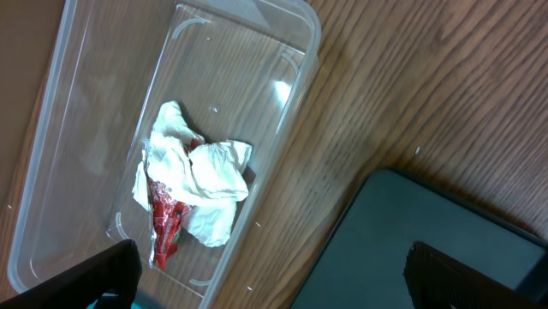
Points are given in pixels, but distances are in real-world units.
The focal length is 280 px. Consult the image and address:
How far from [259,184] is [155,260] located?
13.1 centimetres

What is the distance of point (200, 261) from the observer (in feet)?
1.046

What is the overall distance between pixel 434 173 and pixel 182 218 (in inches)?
9.68

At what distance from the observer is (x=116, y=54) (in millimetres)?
253

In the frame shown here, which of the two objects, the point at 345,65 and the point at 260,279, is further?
the point at 260,279

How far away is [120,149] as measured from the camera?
318mm

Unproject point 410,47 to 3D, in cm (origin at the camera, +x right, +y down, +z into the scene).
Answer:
(11.8, -9.1, 23.5)

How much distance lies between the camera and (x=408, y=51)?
0.774 feet

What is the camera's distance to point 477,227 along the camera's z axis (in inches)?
9.22

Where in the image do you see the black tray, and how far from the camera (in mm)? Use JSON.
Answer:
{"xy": [376, 236], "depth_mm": 258}

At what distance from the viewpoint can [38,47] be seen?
32.9cm

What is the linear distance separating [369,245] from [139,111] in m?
0.282

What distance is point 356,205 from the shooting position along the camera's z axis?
25.9 cm

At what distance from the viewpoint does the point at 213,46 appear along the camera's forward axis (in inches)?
11.02

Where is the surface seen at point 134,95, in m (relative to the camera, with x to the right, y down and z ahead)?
(-0.148, -0.062, 0.299)

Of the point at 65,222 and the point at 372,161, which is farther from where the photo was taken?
the point at 65,222

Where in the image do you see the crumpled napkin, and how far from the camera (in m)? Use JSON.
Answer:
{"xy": [201, 184], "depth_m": 0.263}

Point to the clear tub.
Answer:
(295, 78)

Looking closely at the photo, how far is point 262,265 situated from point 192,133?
159mm

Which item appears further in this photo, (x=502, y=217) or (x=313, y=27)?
(x=502, y=217)
